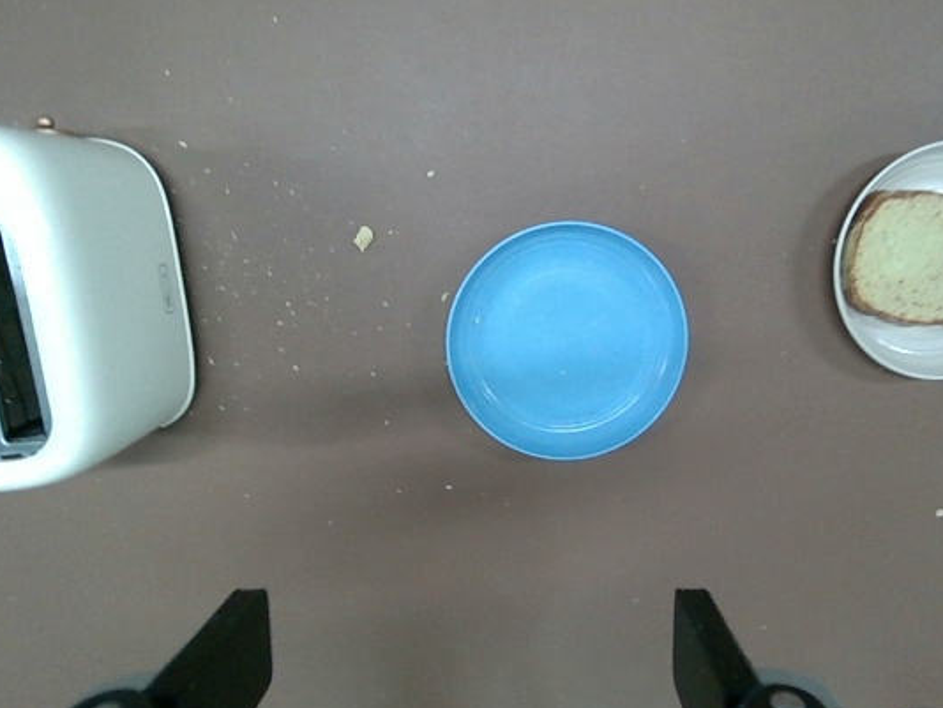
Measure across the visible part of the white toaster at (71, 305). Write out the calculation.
Physical size ≈ 22.1 cm
Opposite edges: (71, 136), (71, 474)
Size in pixels = 474 − 136 = 338 px
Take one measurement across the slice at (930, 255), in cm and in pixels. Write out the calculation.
Physical size ≈ 10.9 cm
Opposite edges: (920, 324), (940, 193)
Size in pixels = √((940 − 920)² + (324 − 193)²) = 133 px
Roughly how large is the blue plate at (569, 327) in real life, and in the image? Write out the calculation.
Physical size ≈ 19.9 cm
Opposite edges: (447, 340), (687, 340)
Size in pixels = 687 − 447 = 240 px
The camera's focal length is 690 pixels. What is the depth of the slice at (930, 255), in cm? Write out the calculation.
Depth = focal length × physical size ÷ size in pixels = 690 × 10.9 ÷ 133 = 56.5 cm
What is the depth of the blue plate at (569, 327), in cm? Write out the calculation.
Depth = focal length × physical size ÷ size in pixels = 690 × 19.9 ÷ 240 = 57.2 cm
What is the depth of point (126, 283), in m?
0.461
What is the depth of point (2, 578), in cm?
59.8
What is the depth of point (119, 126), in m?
0.534
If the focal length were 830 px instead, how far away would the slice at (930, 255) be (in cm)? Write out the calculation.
Depth = focal length × physical size ÷ size in pixels = 830 × 10.9 ÷ 133 = 68.0 cm
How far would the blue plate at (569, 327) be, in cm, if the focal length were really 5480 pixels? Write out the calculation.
Depth = focal length × physical size ÷ size in pixels = 5480 × 19.9 ÷ 240 = 454.4 cm
